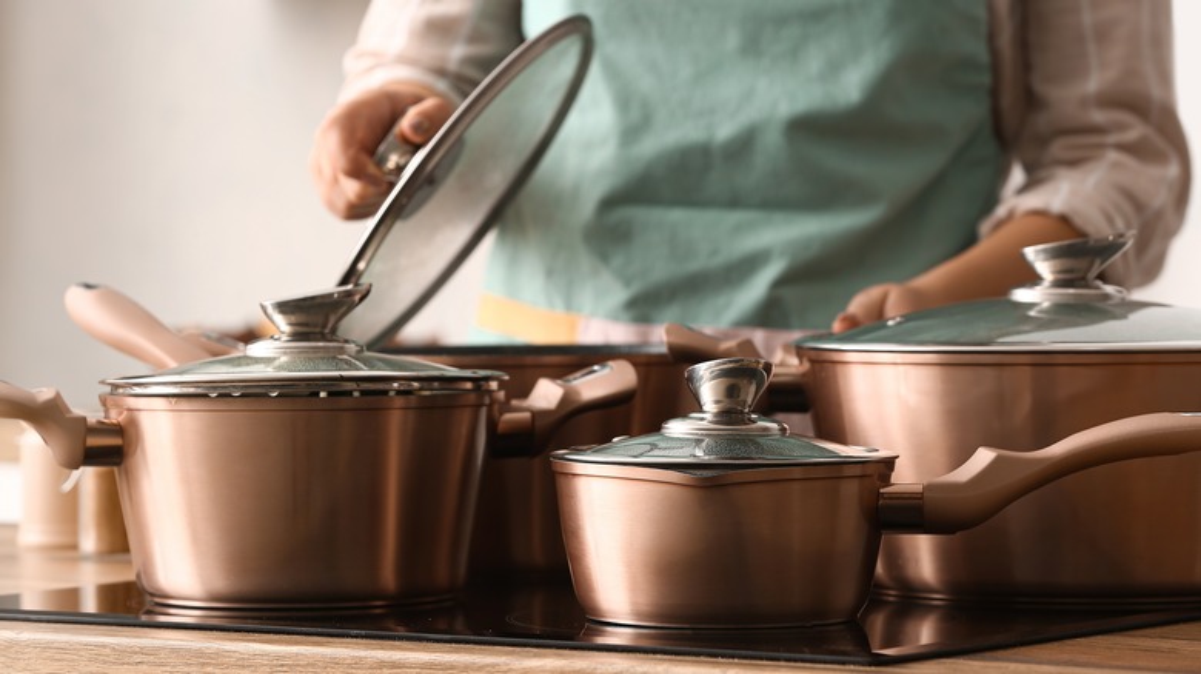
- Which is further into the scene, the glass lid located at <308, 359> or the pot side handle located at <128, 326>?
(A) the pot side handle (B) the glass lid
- (A) the pot side handle
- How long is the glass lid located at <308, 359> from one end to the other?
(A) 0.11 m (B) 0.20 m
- (B) 0.20 m
